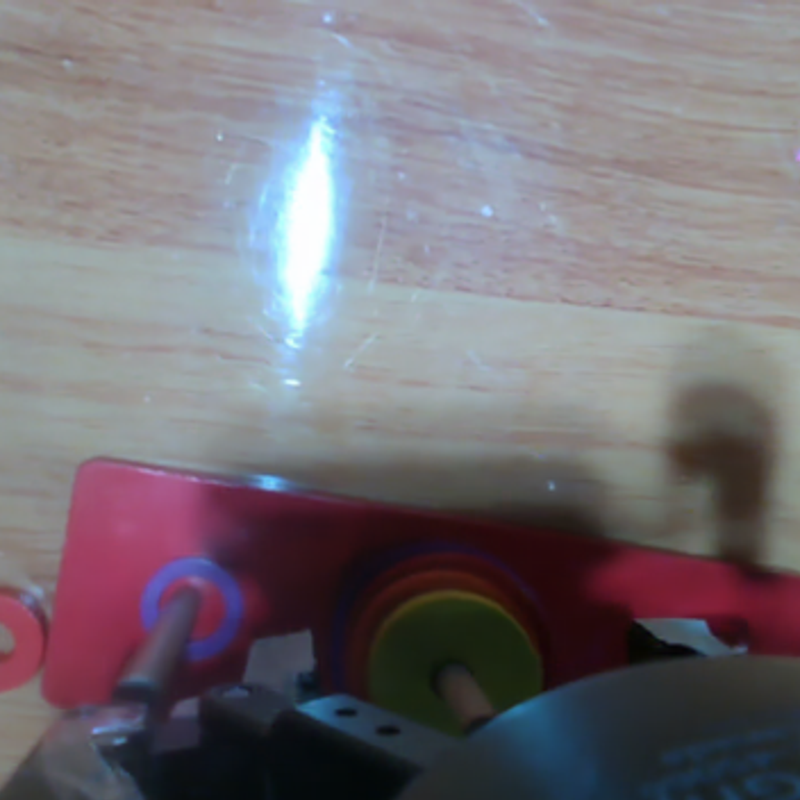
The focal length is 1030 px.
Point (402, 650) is 4.2 centimeters above the table.
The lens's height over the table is 25.2 centimeters.
